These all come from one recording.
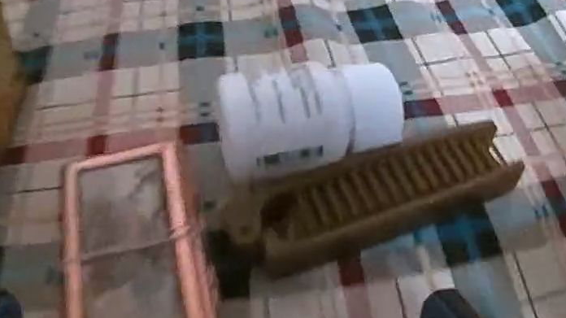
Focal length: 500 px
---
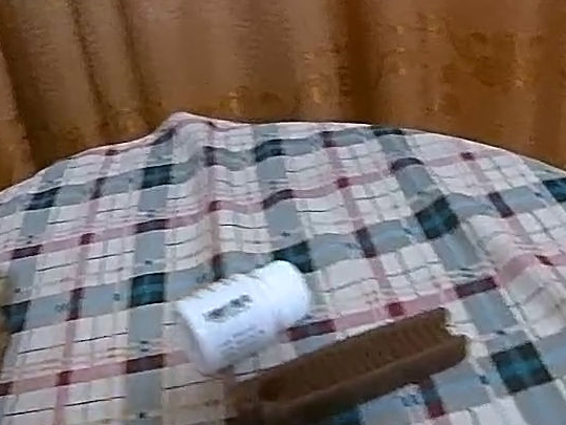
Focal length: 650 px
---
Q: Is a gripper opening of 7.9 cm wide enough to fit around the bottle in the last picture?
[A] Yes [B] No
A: A
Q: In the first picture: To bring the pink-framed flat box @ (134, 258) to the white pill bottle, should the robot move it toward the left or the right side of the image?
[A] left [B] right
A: B
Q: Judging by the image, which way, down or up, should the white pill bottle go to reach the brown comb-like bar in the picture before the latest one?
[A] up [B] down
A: B
